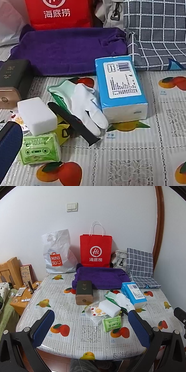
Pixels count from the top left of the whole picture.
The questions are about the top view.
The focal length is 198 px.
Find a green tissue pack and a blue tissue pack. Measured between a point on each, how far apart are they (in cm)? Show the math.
Green tissue pack: at (39, 149), depth ~ 30.6 cm
Blue tissue pack: at (120, 88), depth ~ 39.7 cm
Offset across the image ~ 17.5 cm
Depth offset = 39.7 - 30.6 = 9.1 cm
Total distance = sqrt(offset across the image**2 + depth offset**2) = sqrt(17.5**2 + 9.1**2) = 19.7 cm
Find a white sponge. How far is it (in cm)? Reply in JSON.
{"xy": [37, 115], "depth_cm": 32.9}
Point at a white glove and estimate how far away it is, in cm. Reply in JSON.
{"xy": [87, 105], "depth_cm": 38.3}
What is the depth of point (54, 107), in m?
0.40
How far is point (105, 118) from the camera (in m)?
0.37
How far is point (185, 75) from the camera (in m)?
0.51
